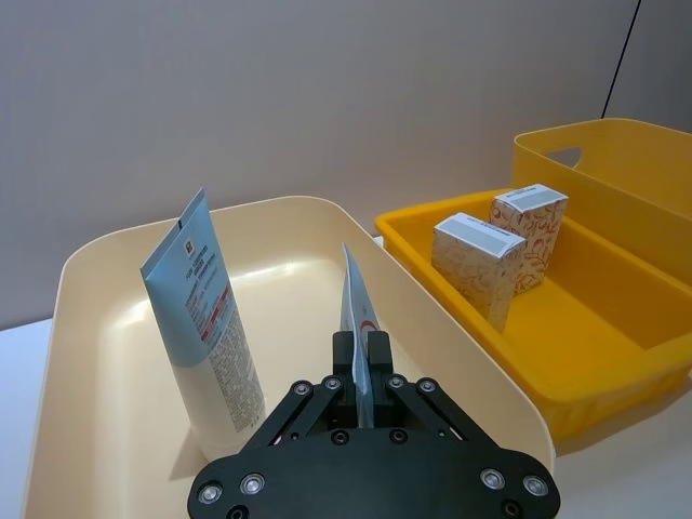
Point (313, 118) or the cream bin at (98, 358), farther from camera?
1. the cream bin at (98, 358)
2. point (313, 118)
2.

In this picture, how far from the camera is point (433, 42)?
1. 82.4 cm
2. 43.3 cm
2.

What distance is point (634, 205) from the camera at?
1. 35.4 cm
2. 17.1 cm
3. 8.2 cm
1.

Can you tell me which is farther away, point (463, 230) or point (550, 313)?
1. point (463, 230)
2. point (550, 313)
2.

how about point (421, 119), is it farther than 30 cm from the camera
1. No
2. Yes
2.

